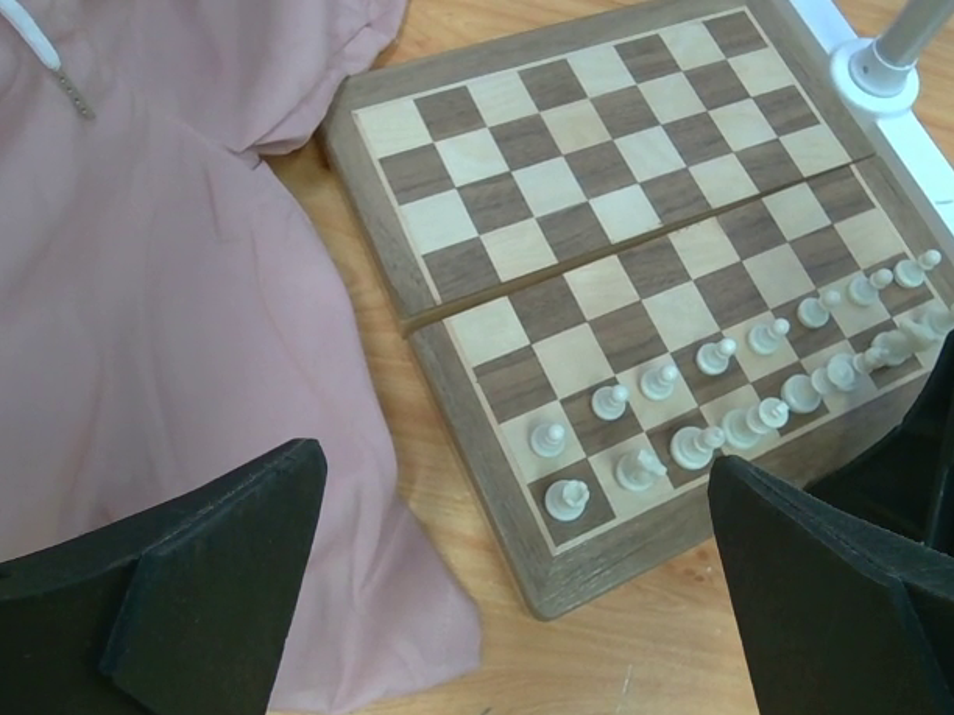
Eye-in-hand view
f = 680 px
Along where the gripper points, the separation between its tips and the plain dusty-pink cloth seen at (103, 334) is 8.2 centimetres.
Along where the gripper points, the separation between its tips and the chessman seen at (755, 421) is 9.9 centimetres.
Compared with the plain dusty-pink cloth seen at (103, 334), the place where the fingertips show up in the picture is lower.
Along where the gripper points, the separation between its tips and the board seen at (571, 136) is 25.1 centimetres.
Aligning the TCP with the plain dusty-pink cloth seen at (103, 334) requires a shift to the left.
